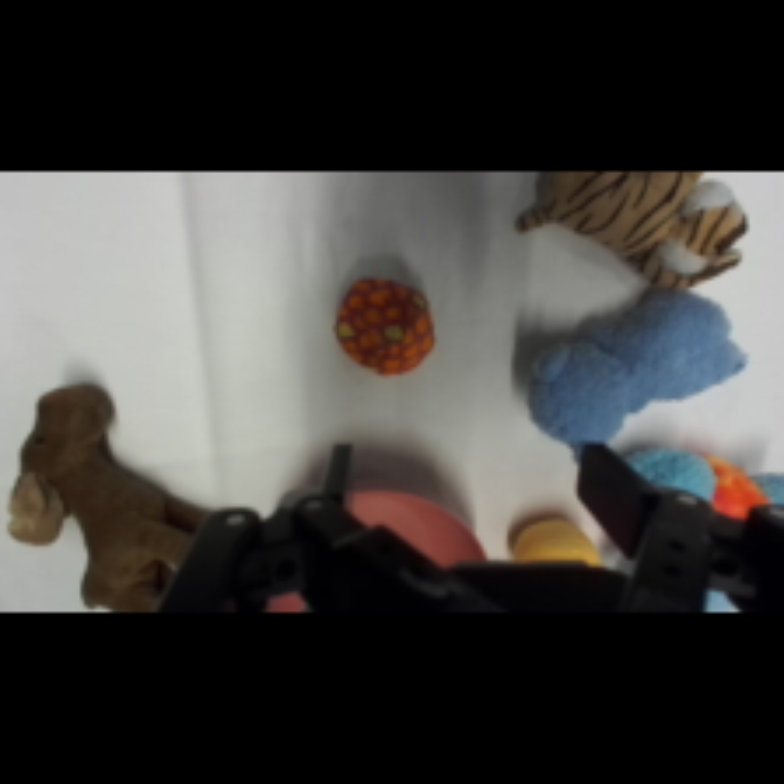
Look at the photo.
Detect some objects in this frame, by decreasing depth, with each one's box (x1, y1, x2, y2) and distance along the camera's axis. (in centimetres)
pink bowl: [270, 490, 486, 612]; 35.6 cm
brown plush dog: [10, 385, 206, 612]; 31.2 cm
blue and orange plush toy: [626, 448, 784, 522]; 31.1 cm
blue plush toy: [528, 290, 746, 452]; 28.5 cm
orange patterned ball: [336, 280, 434, 374]; 28.0 cm
tiger plush toy: [518, 172, 749, 290]; 26.7 cm

